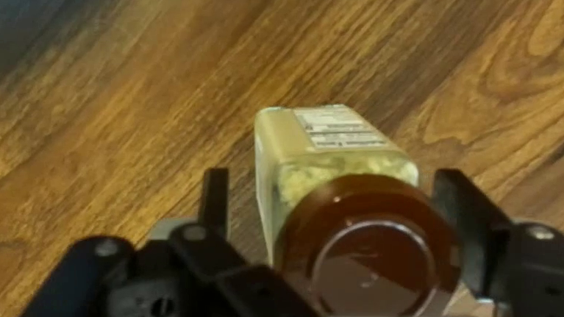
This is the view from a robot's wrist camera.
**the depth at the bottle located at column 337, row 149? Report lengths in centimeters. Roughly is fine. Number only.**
16

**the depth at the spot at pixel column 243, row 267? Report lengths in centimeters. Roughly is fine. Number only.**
10

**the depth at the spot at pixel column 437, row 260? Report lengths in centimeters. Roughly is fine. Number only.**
14

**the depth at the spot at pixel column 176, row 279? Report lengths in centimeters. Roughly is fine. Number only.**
11

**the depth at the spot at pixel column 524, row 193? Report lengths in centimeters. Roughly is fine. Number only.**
26

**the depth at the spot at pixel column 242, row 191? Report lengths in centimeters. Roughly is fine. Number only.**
24

